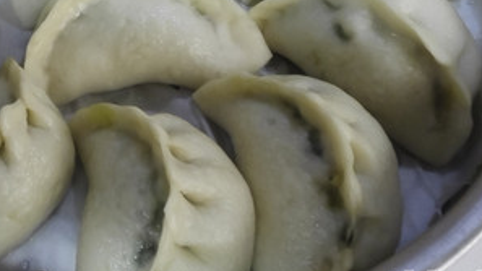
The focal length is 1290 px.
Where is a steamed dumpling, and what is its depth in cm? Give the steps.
Pixel: (140, 34)
Endpoints: (30, 41), (257, 28)
Span in pixels = √((257 − 30)² + (41 − 28)²) = 227 px
Real span ≈ 8.0 cm
Depth = focal length × real span / span in pixels = 1290 × 8.0 / 227 = 45.5 cm
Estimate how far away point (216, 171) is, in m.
0.413
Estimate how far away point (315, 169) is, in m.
0.413
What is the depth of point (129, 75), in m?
0.454
